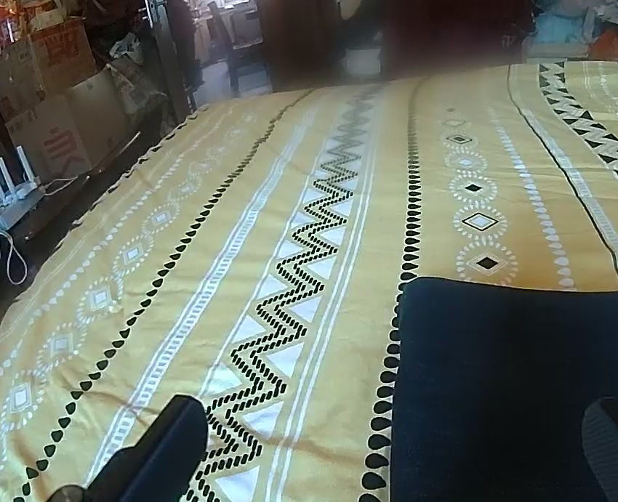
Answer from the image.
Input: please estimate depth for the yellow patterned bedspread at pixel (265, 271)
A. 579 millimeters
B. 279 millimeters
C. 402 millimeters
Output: A. 579 millimeters
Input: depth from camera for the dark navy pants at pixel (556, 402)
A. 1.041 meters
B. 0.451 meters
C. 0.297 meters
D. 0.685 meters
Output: C. 0.297 meters
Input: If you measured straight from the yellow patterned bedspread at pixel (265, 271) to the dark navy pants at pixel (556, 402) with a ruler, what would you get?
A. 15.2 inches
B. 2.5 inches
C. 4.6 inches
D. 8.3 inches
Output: A. 15.2 inches
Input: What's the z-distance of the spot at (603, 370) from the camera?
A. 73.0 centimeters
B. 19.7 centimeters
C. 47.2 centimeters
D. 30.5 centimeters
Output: D. 30.5 centimeters
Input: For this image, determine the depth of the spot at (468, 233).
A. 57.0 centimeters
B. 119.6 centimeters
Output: A. 57.0 centimeters
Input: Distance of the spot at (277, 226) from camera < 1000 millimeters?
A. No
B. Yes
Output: B. Yes
